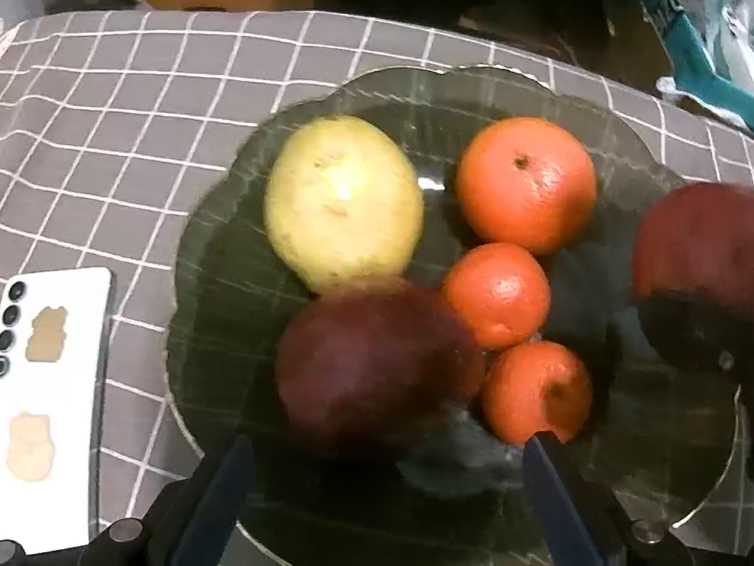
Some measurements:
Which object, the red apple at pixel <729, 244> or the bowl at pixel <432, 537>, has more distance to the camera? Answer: bowl
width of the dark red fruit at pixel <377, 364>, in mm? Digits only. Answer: 69
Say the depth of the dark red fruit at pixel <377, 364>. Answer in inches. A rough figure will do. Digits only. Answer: 6
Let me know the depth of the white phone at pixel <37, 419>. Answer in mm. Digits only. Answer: 171
